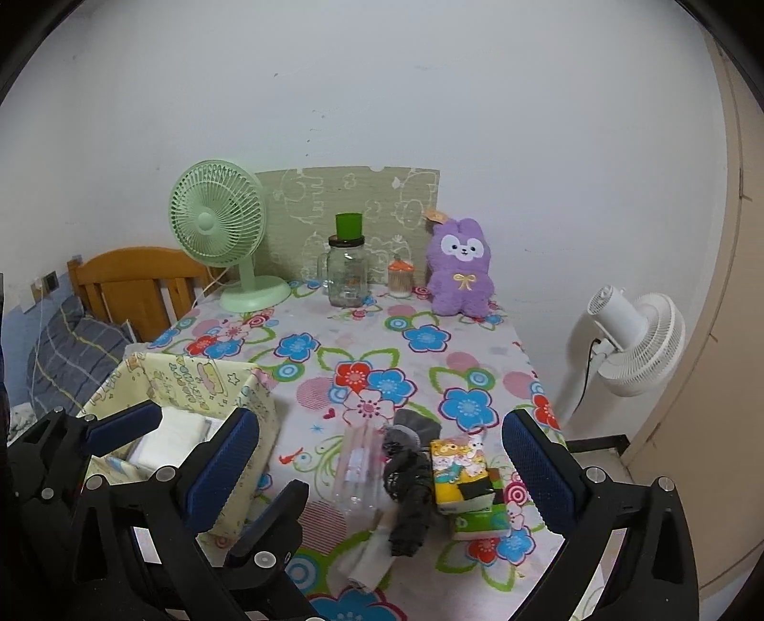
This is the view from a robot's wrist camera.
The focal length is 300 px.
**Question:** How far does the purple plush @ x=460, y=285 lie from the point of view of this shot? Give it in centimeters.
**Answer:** The camera is 55.2 centimeters from the purple plush @ x=460, y=285.

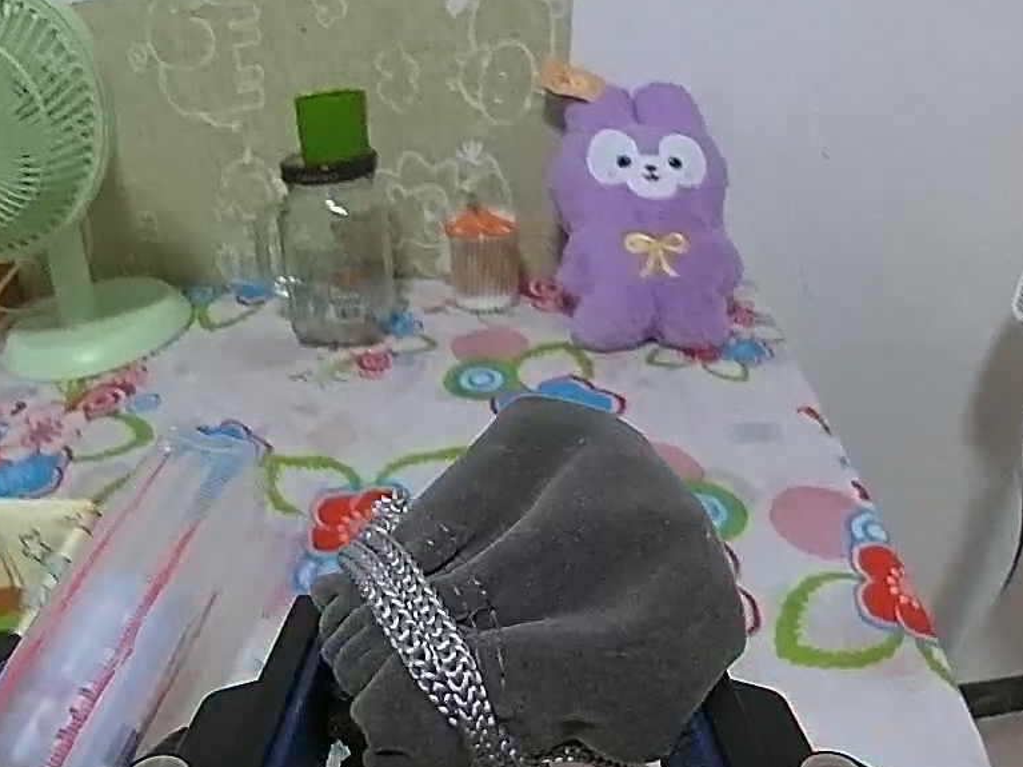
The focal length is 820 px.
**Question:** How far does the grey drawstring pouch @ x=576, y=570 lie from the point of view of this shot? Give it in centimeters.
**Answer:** The camera is 9.9 centimeters from the grey drawstring pouch @ x=576, y=570.

